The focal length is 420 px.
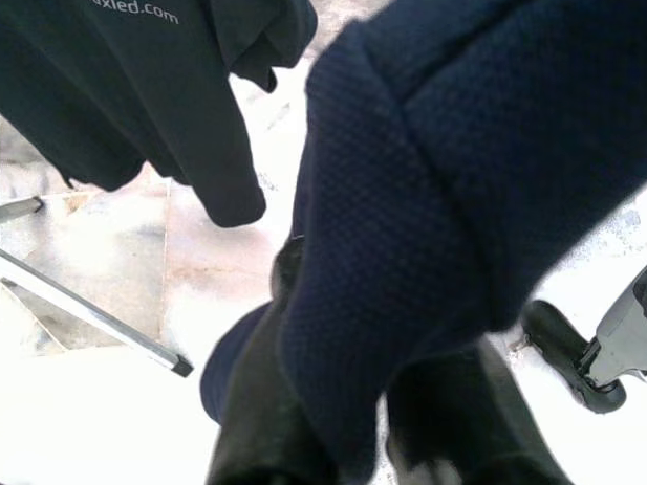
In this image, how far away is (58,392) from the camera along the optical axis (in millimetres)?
766

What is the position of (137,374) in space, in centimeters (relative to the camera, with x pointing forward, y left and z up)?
(75.2, 33.5, -23.9)

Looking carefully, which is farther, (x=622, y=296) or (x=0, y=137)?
(x=0, y=137)

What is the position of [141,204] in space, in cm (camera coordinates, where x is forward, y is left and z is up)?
(85.4, 37.3, 7.7)

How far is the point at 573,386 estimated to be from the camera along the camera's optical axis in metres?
0.64

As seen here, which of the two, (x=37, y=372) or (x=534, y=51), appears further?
(x=37, y=372)

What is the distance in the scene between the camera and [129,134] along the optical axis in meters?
0.46

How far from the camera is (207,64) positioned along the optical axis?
353 millimetres

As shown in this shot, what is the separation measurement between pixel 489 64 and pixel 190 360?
77.7 cm

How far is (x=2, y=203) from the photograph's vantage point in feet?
2.99

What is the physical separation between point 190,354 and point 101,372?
0.574 feet

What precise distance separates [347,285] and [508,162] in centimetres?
2.6

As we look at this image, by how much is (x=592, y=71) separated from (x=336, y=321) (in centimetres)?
4.5

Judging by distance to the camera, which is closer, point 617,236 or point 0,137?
point 617,236

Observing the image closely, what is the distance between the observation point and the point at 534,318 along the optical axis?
26.43 inches

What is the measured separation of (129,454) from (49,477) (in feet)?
0.49

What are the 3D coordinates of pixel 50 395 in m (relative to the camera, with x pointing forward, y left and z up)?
(0.766, 0.504, -0.283)

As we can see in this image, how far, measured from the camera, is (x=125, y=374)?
756 millimetres

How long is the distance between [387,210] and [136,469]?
0.83 m

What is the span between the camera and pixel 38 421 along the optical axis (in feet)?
2.48

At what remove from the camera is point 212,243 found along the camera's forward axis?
80.7 centimetres

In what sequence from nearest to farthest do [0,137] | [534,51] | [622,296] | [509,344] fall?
[534,51] < [622,296] < [509,344] < [0,137]

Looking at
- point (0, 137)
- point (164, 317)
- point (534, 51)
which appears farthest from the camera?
point (0, 137)
